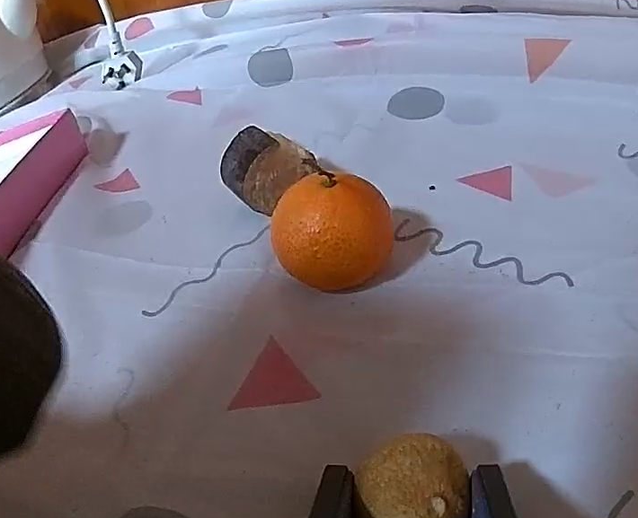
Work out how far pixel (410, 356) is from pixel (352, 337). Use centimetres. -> Best guess: 2.0 cm.
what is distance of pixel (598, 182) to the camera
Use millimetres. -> It's roughly 211 mm from the lens.
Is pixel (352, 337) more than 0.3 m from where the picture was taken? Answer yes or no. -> no
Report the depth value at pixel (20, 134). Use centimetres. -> Pixel (20, 134) sits about 31.3 cm away.
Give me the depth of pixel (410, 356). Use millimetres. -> Estimated at 155 mm.
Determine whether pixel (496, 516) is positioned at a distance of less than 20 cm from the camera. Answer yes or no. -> yes
